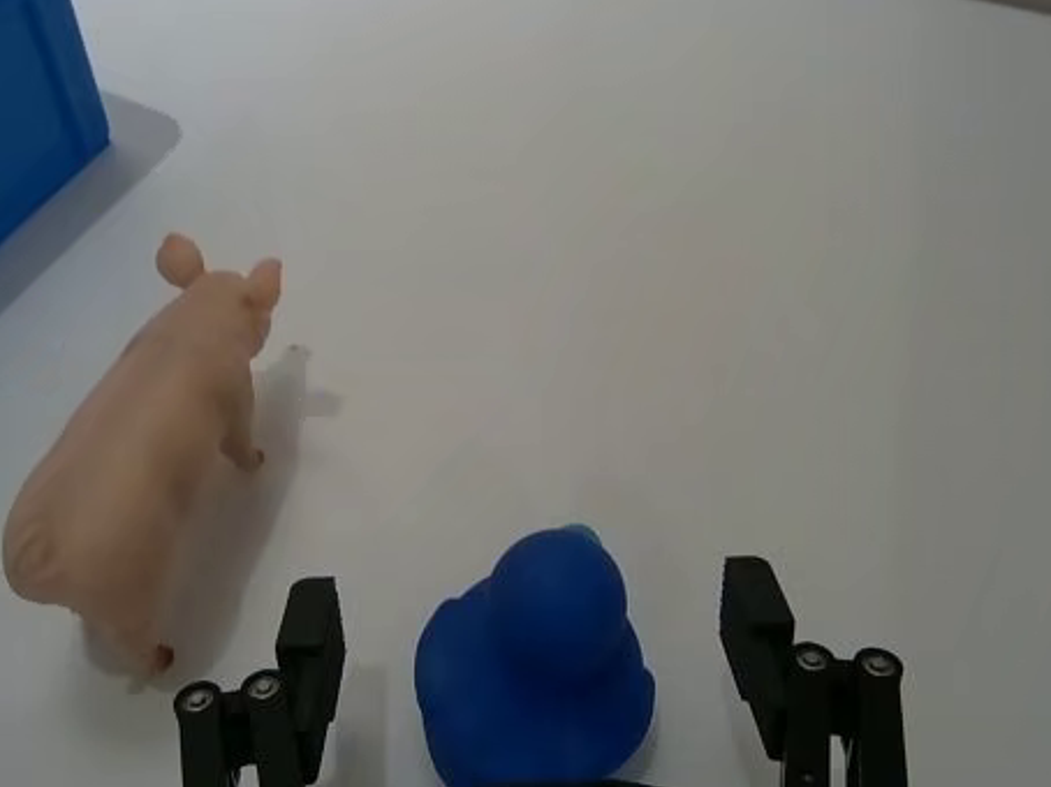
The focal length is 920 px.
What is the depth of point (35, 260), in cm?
26.4
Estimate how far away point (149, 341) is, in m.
0.187
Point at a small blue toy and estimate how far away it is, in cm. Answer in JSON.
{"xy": [538, 681], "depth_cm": 15.5}
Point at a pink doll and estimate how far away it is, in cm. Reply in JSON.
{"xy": [140, 477], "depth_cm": 16.5}
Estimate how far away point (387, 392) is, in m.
0.240
